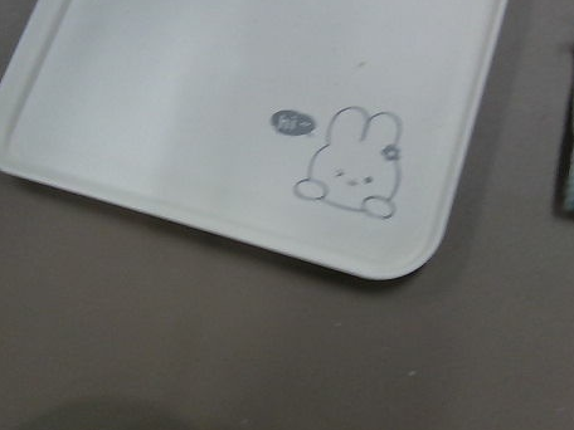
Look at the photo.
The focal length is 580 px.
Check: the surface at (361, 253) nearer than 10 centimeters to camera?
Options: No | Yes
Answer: No
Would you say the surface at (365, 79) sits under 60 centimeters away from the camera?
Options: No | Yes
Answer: Yes
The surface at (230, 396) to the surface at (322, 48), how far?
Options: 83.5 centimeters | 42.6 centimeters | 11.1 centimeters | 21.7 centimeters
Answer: 21.7 centimeters
